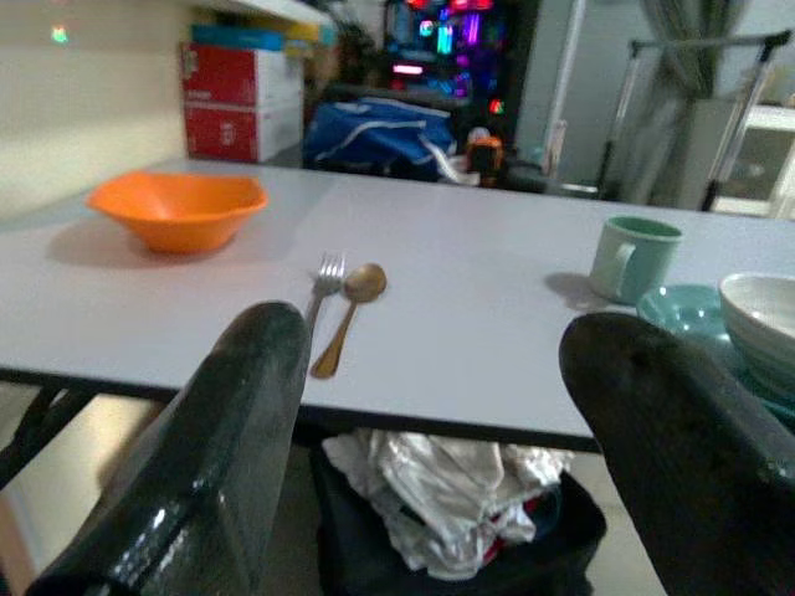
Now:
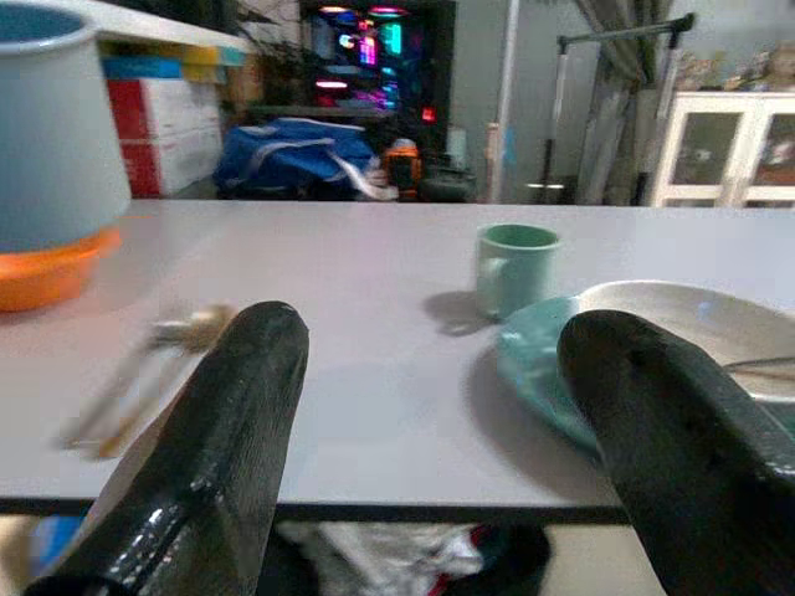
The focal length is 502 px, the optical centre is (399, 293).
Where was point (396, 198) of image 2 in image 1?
[478, 184]
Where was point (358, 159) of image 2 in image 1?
[441, 144]
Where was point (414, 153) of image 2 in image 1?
[498, 143]
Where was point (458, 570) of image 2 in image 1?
[513, 537]
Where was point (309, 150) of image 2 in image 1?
[402, 132]
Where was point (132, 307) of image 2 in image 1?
[286, 258]
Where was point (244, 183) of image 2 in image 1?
[330, 157]
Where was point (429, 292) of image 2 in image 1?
[547, 271]
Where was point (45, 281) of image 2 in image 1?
[218, 227]
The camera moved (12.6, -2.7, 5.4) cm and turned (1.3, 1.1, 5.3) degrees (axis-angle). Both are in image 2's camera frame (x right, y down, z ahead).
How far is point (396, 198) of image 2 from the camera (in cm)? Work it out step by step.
Match in image 1: (478, 184)
Lens distortion: small
Corrected for the turn = (478, 184) rotated by (-1.3, -1.1, -5.3) degrees = (458, 190)
Parallax in x = 458 - 396 = 62 px
Pixels from centre = 458 - 399 = 59 px
Depth = (focal length · move right - pixels from centre · move ahead) / parallax = (502 · 12.6 - 59 · 5.4) / 62 = (6325.2 - 318.6) / 62 = 6006.6 / 62 = 96.9 cm
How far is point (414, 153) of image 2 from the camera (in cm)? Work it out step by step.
Match in image 1: (498, 143)
Lens distortion: small
Corrected for the turn = (498, 143) rotated by (-1.3, -1.1, -5.3) degrees = (474, 148)
Parallax in x = 474 - 414 = 60 px
Pixels from centre = 474 - 399 = 75 px
Depth = (focal length · move right - pixels from centre · move ahead) / parallax = (502 · 12.6 - 75 · 5.4) / 60 = (6325.2 - 405) / 60 = 5920.2 / 60 = 98.7 cm
